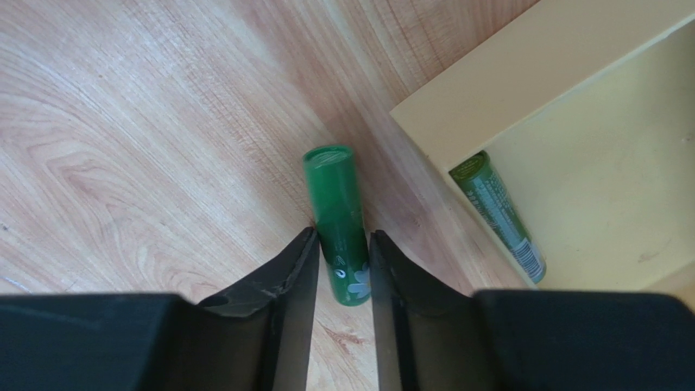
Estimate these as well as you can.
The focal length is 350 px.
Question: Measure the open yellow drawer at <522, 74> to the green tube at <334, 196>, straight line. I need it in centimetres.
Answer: 6.9 cm.

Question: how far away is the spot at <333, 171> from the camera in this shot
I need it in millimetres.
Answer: 123 mm.

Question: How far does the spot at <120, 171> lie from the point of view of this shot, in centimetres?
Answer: 12.8 cm.

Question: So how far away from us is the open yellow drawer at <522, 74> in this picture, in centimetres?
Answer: 8.9 cm.

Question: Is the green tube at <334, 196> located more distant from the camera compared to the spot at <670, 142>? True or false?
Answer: False.

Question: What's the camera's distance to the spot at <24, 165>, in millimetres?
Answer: 122 mm.

